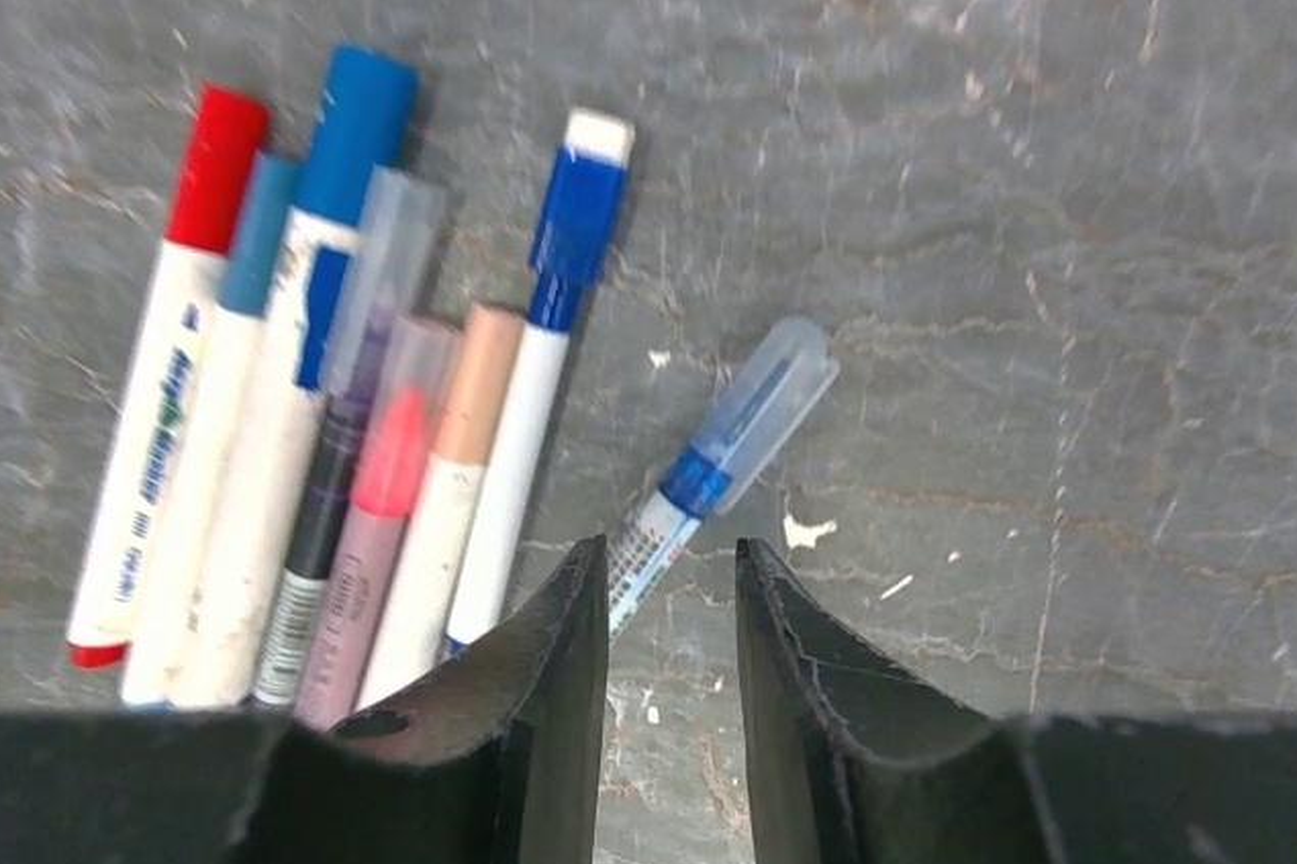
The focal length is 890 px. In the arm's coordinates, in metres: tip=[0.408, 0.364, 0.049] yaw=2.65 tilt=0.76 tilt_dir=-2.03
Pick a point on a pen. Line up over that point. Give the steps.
Pen: at (231, 121)
Where the gripper would land: (677, 526)
Error right in the image: about -0.083 m
Error up in the image: about 0.077 m
Image right, in the arm's axes = (cos(yaw), sin(yaw)) = (cos(2.65), sin(2.65)) = (-0.882, 0.472)
Image up, in the arm's axes = (-sin(yaw), cos(yaw)) = (-0.472, -0.882)
Move = error right * image right + error up * image up = -0.083 * (-0.882, 0.472) + 0.077 * (-0.472, -0.882) = (0.037, -0.107) m
Target = tip + move = (0.408, 0.364) + (0.037, -0.107) = (0.445, 0.257) m
Distance to move = sqrt(0.037^2 + (-0.107)^2) = 0.113 m
Lined up to begin with (within 0.02 m)? 0.113 >= 0.02, so no
